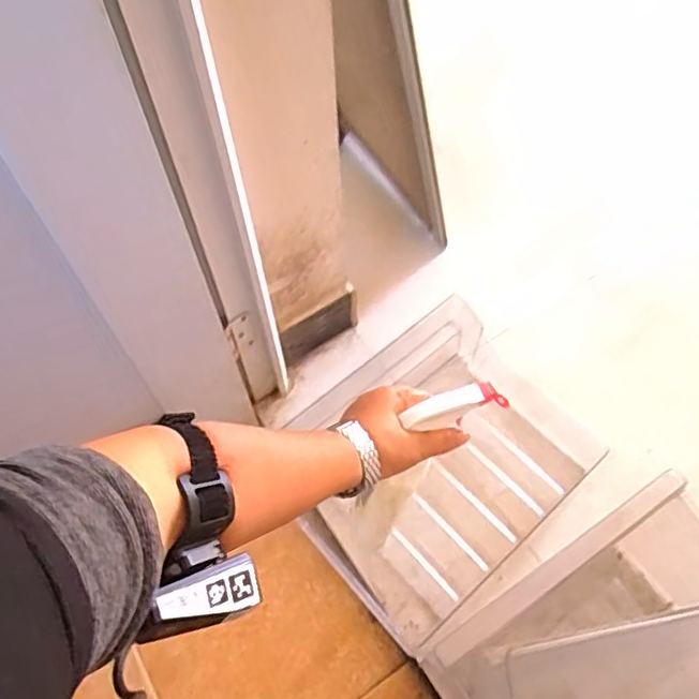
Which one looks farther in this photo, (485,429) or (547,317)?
(547,317)

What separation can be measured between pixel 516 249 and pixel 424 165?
260mm

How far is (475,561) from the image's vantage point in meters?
0.853

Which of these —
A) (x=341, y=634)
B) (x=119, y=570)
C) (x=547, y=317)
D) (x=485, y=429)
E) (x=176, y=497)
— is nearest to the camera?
(x=119, y=570)

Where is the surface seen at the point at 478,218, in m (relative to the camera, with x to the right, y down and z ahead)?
(0.243, -0.247, 1.151)

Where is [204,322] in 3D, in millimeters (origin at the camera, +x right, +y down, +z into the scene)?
(-164, -31, 690)

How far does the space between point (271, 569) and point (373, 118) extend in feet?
3.190

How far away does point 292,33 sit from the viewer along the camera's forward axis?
0.625 metres

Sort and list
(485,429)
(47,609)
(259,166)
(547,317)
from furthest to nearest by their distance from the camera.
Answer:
(547,317), (485,429), (259,166), (47,609)

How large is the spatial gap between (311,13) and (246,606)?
554mm

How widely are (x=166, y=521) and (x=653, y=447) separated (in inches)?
32.04

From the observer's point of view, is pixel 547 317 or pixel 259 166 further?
pixel 547 317

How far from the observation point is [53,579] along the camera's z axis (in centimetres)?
22.0

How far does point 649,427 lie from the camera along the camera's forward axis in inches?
37.08

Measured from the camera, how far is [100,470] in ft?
0.931

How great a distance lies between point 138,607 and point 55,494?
65mm

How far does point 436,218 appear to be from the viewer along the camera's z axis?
1.086 meters

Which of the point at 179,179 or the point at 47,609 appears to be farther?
the point at 179,179

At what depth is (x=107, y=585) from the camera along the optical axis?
0.812ft

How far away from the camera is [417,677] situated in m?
0.786

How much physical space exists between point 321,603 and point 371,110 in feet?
3.319

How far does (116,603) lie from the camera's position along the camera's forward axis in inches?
9.95

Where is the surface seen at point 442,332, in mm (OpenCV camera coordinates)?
(148, -26, 972)
